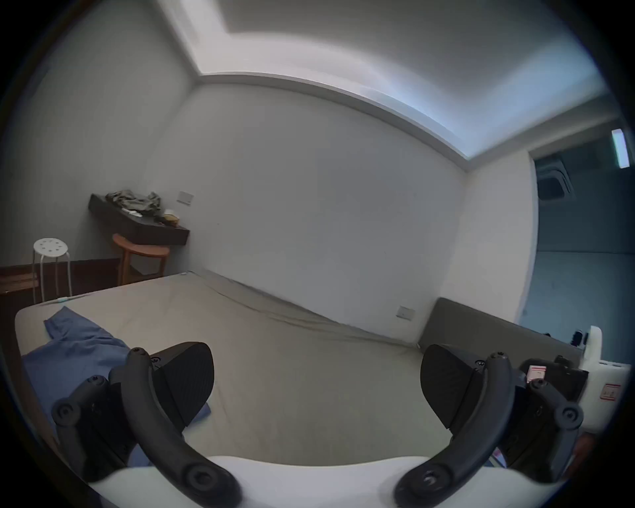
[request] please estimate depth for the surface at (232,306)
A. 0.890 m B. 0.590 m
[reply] A. 0.890 m
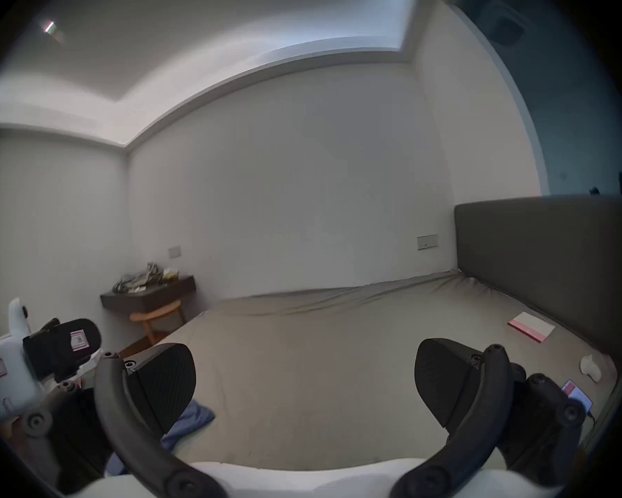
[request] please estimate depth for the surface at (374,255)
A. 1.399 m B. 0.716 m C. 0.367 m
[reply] A. 1.399 m
